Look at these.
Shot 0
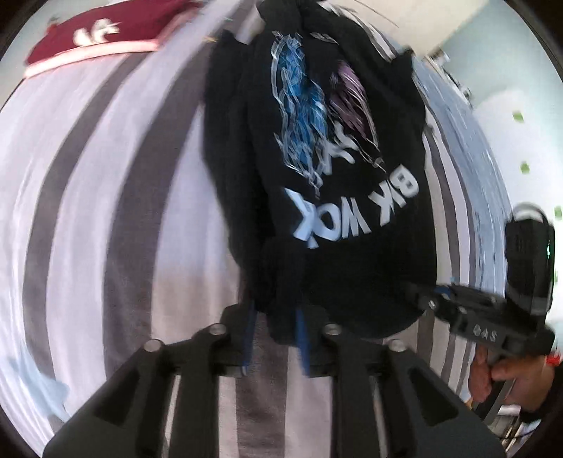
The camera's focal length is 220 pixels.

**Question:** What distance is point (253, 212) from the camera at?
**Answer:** Seen from the camera, point (253, 212) lies at a depth of 15.9cm.

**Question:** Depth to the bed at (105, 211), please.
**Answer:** By my estimate, the bed at (105, 211) is 13.4cm from the camera.

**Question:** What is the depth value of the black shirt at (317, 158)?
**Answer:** From where the picture was taken, the black shirt at (317, 158) is about 19.0cm away.

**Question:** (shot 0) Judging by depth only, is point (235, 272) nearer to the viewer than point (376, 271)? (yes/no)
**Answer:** yes

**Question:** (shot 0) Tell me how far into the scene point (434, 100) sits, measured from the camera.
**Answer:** The estimated depth of point (434, 100) from the camera is 46.0cm.

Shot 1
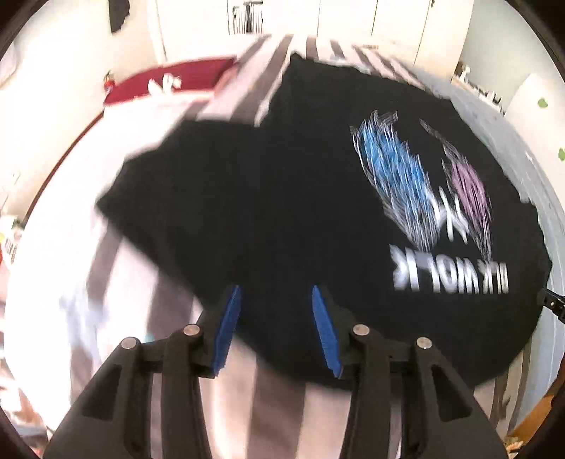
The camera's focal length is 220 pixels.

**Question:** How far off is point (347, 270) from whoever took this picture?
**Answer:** The range from the camera to point (347, 270) is 17.0cm.

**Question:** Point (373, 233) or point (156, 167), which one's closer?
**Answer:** Of point (373, 233) and point (156, 167), the one nearer the lens is point (373, 233).

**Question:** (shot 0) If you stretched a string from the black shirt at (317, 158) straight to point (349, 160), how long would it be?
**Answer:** As the crow flies, the black shirt at (317, 158) to point (349, 160) is 4.0cm.

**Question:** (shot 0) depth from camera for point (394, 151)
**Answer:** From the lens, point (394, 151) is about 21.3cm away.

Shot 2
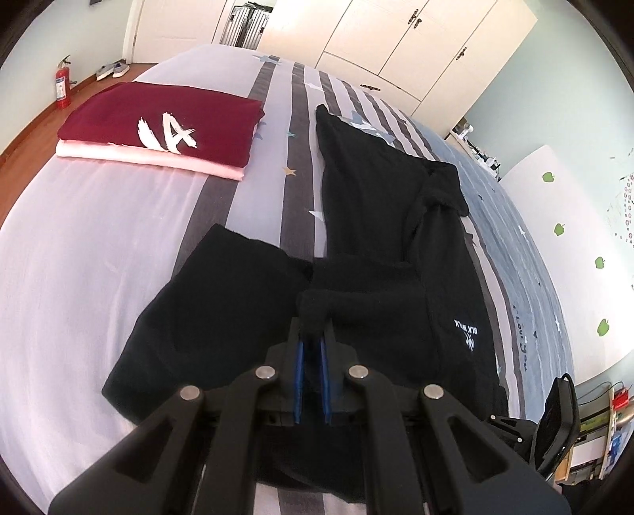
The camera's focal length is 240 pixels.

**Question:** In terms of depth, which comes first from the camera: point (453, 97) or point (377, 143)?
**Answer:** Between point (453, 97) and point (377, 143), the one that comes first in depth is point (377, 143).

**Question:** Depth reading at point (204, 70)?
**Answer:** Point (204, 70) appears at a camera distance of 34.9cm.

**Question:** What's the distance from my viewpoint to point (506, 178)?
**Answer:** The depth at point (506, 178) is 122.3cm.

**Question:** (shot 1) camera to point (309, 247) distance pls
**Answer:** The range from the camera to point (309, 247) is 18.2cm.

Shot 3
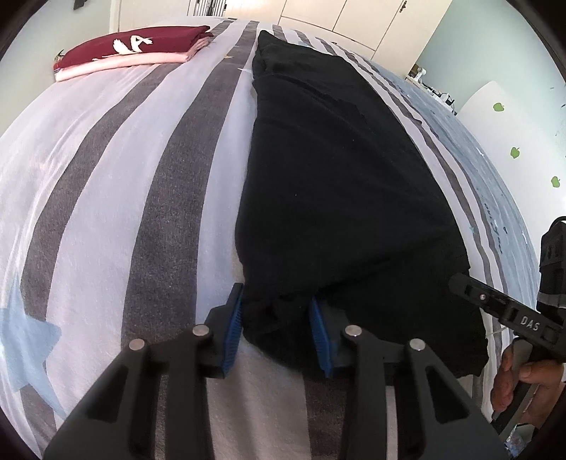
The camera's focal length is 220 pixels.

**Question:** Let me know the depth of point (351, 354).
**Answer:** Point (351, 354) appears at a camera distance of 6.1cm.

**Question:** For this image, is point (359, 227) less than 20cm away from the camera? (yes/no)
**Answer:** yes

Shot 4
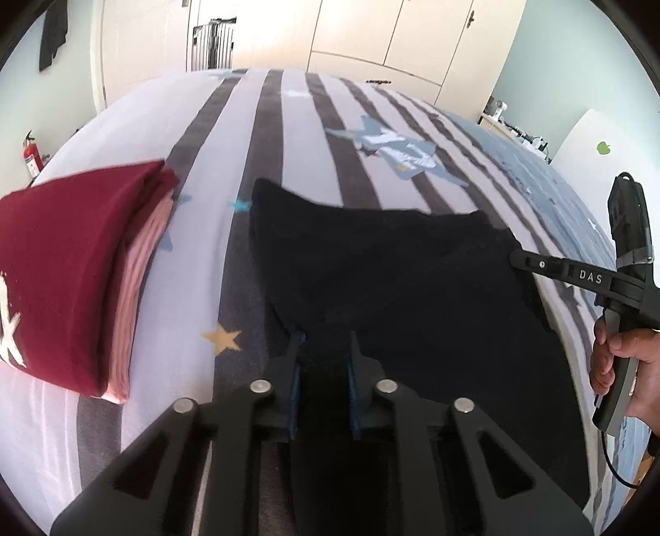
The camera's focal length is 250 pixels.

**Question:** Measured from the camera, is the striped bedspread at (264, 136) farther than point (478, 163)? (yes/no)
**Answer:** no

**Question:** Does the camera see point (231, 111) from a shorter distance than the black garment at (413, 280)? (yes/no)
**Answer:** no

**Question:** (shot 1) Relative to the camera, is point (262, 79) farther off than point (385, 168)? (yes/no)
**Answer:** yes

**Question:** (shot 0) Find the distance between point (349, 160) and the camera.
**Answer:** The distance from the camera to point (349, 160) is 20.5cm.

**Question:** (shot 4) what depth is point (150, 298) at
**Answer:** The z-distance from the camera to point (150, 298) is 12.2cm.

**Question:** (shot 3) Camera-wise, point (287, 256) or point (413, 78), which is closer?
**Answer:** Out of point (287, 256) and point (413, 78), closest to the camera is point (287, 256).

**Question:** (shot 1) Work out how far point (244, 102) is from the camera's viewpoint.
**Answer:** Point (244, 102) has a depth from the camera of 31.0cm.

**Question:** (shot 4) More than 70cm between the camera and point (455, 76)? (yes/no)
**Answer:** yes

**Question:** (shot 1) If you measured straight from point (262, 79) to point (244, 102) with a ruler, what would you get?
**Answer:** The segment joining point (262, 79) and point (244, 102) has a length of 11.4cm.

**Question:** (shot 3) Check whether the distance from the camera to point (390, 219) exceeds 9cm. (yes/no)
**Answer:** yes

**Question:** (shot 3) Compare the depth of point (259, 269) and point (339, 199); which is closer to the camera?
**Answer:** Of point (339, 199) and point (259, 269), the one nearer the lens is point (259, 269).

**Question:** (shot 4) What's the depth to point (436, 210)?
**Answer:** Along the camera's viewing axis, point (436, 210) is 23.0cm out.

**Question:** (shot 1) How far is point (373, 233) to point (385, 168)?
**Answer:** Measured point to point, point (373, 233) and point (385, 168) are 9.7cm apart.

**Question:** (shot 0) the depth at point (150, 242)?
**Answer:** Along the camera's viewing axis, point (150, 242) is 14.1cm out.

